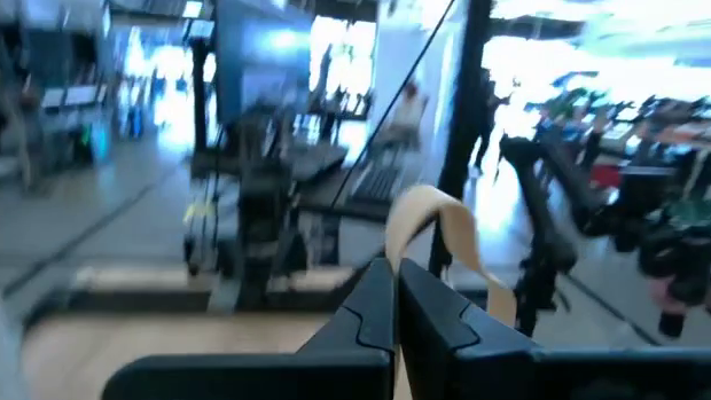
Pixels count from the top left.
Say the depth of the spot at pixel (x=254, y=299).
Roughly 29.4 inches.
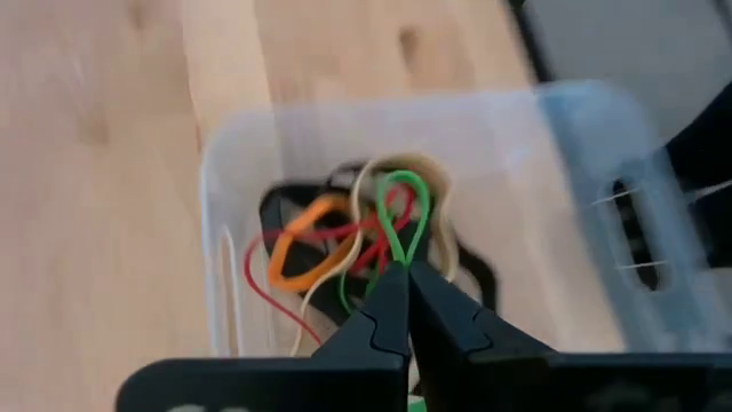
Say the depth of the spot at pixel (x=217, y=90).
Roughly 9.1 inches.
